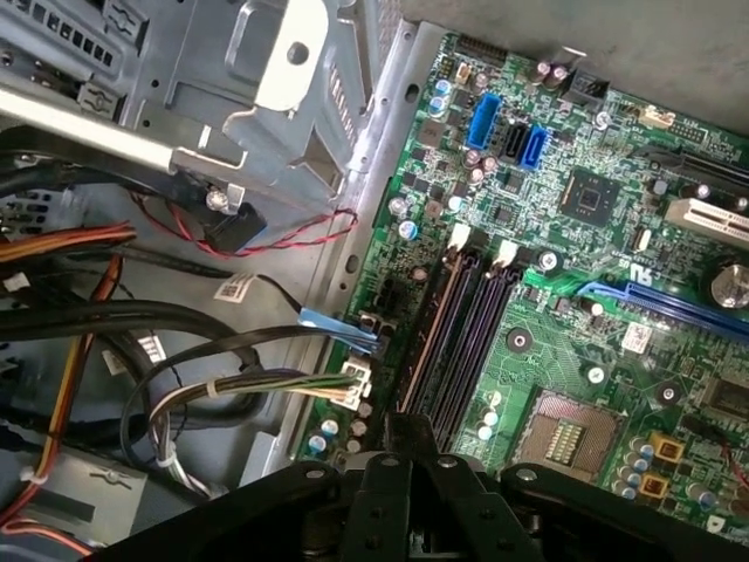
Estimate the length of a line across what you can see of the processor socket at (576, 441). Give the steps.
Actual size ≈ 4.3 cm
Endpoints: (525, 424), (609, 453)
Size in pixels = √((609 - 525)² + (453 - 424)²) = 89 px
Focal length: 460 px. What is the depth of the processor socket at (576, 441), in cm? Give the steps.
Distance from the camera = focal length · actual size / size in pixels = 460 · 4.3 / 89 = 22.2 cm
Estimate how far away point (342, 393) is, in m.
0.185
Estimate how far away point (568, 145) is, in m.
0.206
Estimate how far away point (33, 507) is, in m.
0.179
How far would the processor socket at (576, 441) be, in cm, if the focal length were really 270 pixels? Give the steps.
Distance from the camera = focal length · actual size / size in pixels = 270 · 4.3 / 89 = 13.0 cm
